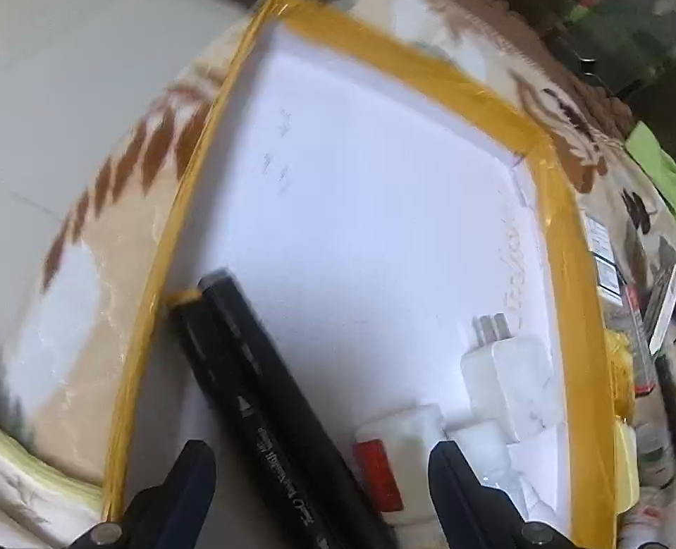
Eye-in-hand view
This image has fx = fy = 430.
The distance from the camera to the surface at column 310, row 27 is 23.2 cm.
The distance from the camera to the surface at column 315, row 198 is 20.6 cm.
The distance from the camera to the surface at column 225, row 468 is 13.3 cm.
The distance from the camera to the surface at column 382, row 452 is 14.0 cm.
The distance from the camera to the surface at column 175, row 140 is 20.0 cm.
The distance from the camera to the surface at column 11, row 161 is 53.7 cm.
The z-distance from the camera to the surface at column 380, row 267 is 20.6 cm.
